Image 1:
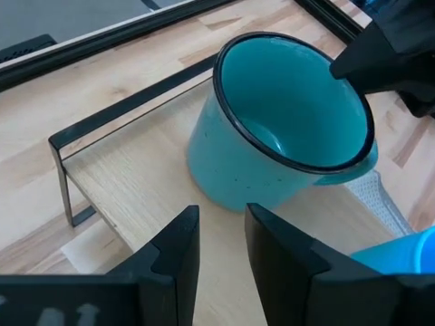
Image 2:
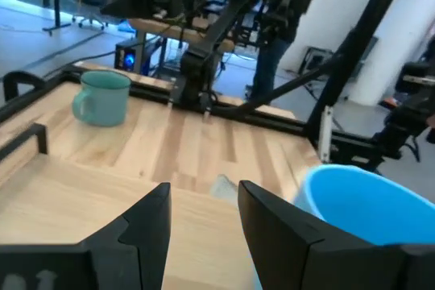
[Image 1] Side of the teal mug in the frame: right.
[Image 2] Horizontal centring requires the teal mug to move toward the right.
